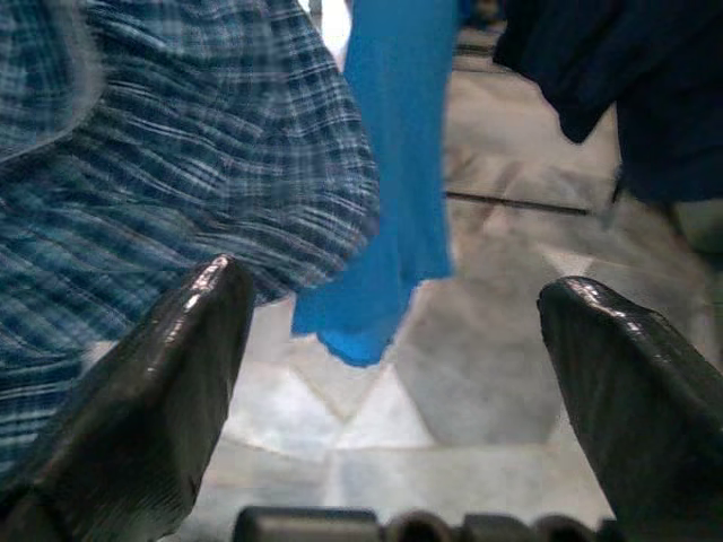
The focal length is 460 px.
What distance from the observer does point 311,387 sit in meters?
0.824

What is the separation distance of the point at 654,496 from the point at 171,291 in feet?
0.272

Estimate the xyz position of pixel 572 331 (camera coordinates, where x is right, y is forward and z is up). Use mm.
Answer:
(40, 87, -12)

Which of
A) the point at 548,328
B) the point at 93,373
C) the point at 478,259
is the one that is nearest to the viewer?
the point at 93,373

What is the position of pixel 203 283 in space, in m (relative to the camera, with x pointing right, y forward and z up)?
(-0.028, 0.081, -0.003)

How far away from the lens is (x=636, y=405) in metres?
0.069

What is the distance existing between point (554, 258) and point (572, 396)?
3.237 feet

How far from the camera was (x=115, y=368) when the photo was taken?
0.062m

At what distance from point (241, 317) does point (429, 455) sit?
0.747 metres

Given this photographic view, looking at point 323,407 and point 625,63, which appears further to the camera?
point 323,407

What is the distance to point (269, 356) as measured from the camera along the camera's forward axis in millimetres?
860

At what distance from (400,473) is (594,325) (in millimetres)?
739

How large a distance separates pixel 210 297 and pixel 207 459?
2.8cm

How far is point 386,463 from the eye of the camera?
752mm

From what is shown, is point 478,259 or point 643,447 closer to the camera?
point 643,447

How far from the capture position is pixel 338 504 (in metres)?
0.708

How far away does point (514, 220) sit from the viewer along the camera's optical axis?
1.075 m

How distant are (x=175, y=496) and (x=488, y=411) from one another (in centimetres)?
81.3

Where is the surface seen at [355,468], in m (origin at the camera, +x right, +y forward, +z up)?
(-0.012, 0.744, -0.327)

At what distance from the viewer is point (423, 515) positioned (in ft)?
0.196

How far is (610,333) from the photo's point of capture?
75 mm

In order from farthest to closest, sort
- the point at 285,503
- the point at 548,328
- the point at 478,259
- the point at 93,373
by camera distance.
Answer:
the point at 478,259 → the point at 285,503 → the point at 548,328 → the point at 93,373

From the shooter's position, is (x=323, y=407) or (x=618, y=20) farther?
(x=323, y=407)
